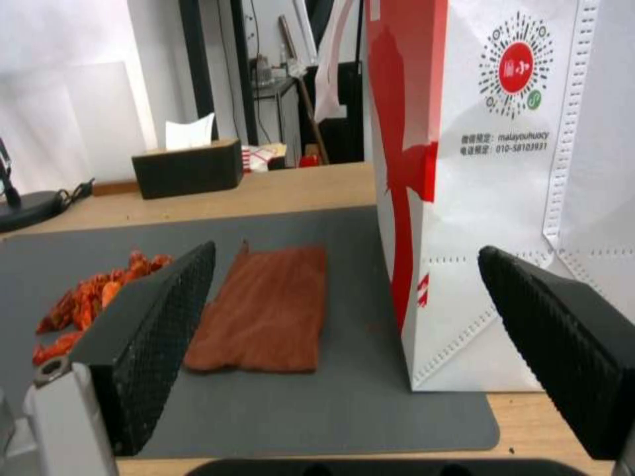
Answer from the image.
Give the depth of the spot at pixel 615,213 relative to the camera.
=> 22.0 centimetres
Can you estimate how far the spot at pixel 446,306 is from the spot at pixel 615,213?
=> 12.1 centimetres
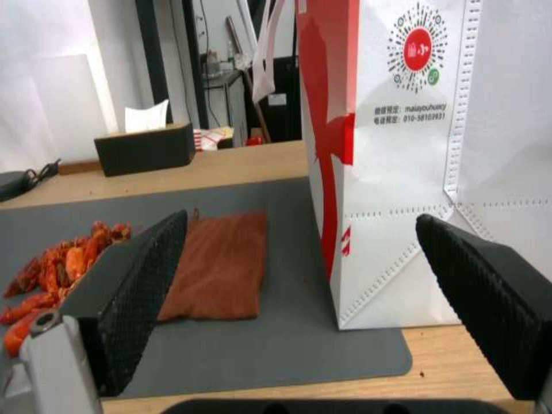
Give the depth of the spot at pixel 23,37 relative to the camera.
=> 74.0 centimetres
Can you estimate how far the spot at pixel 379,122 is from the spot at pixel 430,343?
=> 16.3 centimetres
